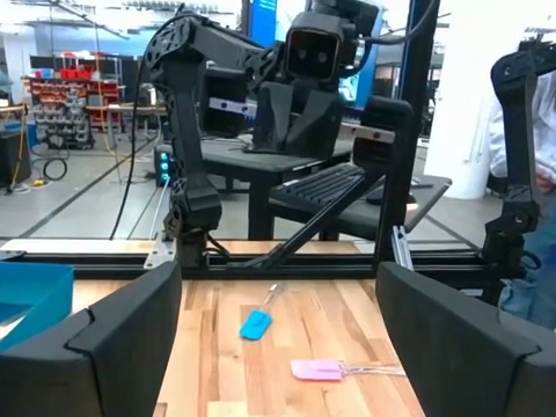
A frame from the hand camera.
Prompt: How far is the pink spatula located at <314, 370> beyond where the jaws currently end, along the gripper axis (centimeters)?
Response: 27.2 centimeters.

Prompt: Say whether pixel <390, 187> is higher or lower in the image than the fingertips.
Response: Higher.

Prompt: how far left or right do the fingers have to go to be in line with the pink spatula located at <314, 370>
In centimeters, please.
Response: 7.3 centimeters to the right.

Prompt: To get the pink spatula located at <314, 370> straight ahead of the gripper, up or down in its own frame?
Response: Down.

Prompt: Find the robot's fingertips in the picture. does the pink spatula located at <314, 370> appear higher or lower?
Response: Lower.

